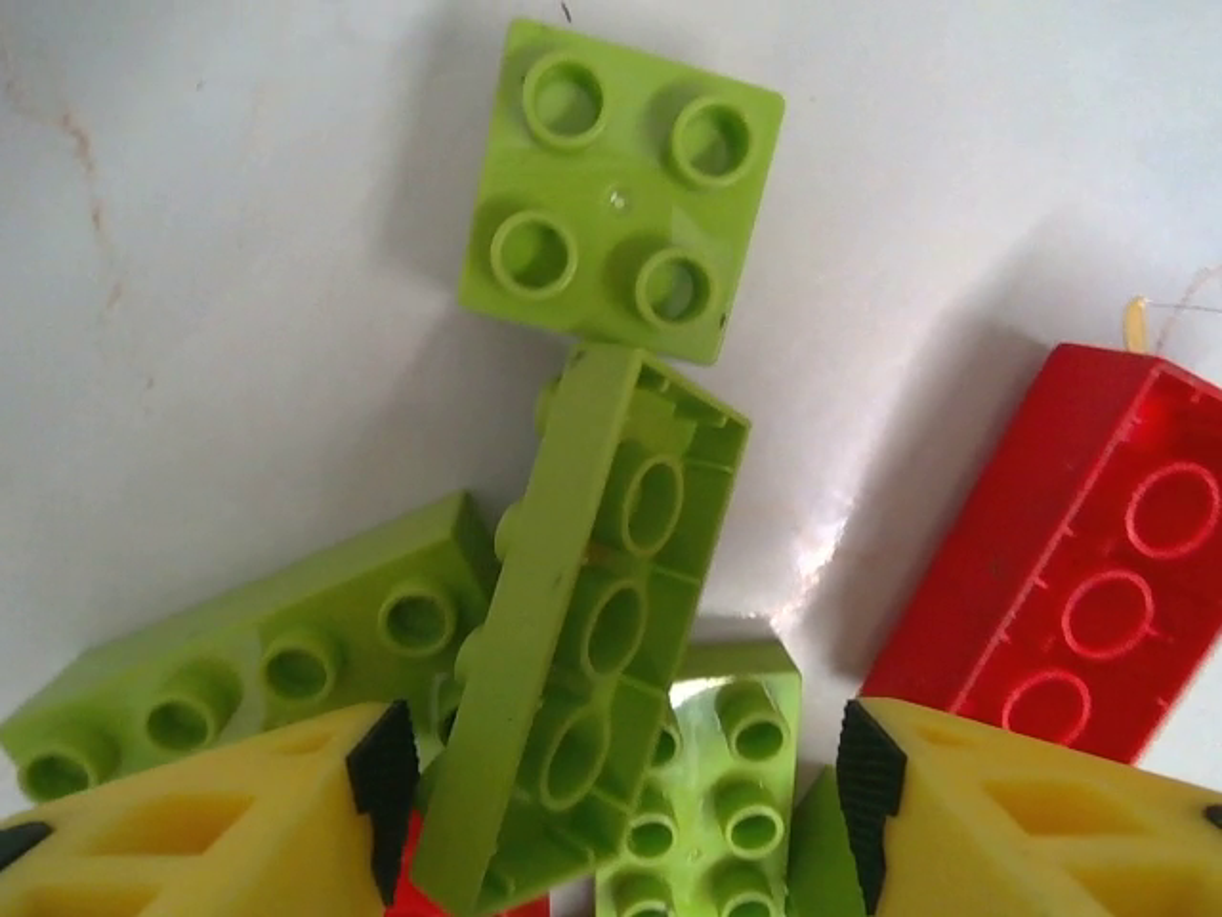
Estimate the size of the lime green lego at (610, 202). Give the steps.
Physical span ≈ 3.1 cm
Edge pixels: (576, 334), (650, 55)
Apparent span = sqrt((650 - 576)^2 + (334 - 55)^2) = 289 px
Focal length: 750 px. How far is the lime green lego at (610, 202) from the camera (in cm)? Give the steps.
Distance from the camera = focal length * physical span / apparent span = 750 * 3.1 / 289 = 8.0 cm
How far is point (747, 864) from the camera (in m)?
0.119
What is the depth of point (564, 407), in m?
0.085
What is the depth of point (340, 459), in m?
0.107
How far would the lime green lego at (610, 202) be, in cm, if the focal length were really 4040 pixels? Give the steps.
Distance from the camera = focal length * physical span / apparent span = 4040 * 3.1 / 289 = 43.3 cm
